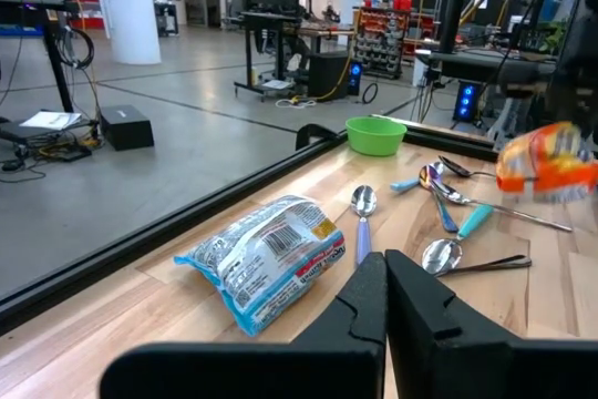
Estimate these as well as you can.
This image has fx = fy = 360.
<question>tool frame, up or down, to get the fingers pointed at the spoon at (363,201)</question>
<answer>Down.</answer>
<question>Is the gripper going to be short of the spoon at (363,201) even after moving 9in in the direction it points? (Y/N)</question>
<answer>Y.</answer>
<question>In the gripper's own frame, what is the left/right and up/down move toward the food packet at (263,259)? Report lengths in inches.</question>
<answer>Left by 3.2in, down by 3.5in.</answer>
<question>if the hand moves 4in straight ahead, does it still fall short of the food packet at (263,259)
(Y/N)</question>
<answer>Y.</answer>
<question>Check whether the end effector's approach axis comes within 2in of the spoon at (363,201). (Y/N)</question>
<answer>N.</answer>
